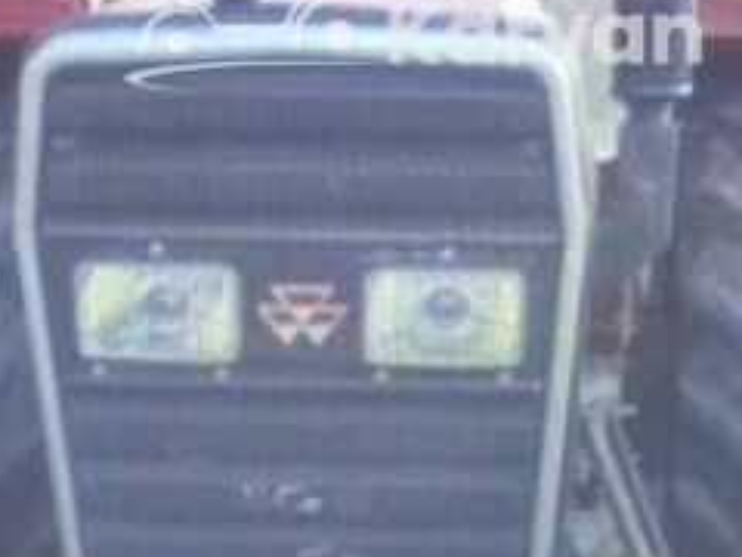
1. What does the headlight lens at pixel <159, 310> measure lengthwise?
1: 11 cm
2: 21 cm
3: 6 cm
2
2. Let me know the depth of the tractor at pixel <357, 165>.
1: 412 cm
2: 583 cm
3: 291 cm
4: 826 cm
3
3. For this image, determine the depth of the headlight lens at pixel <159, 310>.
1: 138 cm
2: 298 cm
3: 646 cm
2
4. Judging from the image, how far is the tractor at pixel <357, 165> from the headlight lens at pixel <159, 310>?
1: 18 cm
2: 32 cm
2
